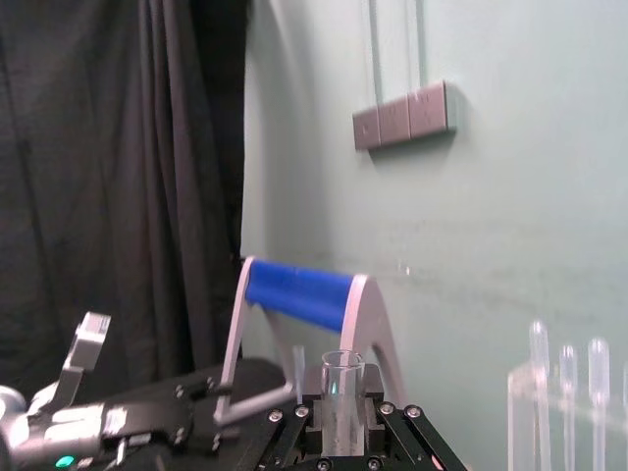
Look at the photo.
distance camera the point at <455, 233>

Approximately 30.5in.

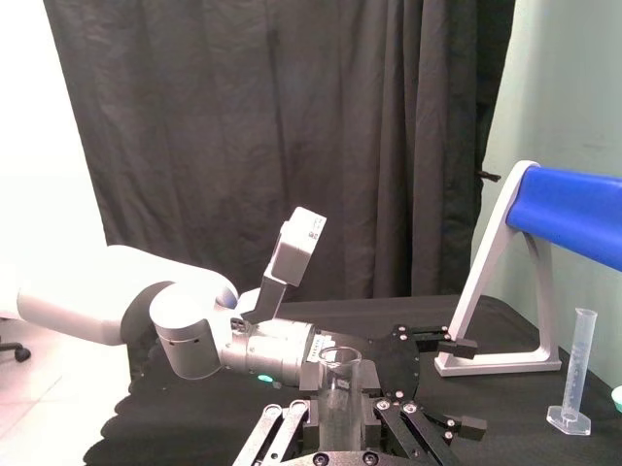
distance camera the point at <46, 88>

Approximately 53.3in.

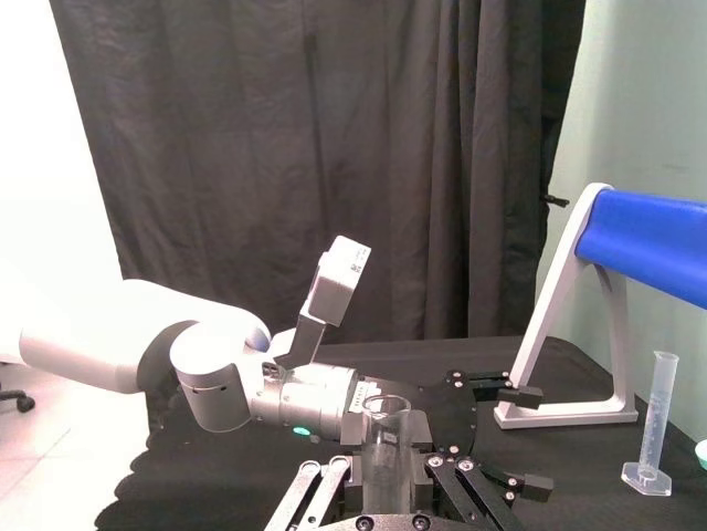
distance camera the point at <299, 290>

Approximately 49.4in.

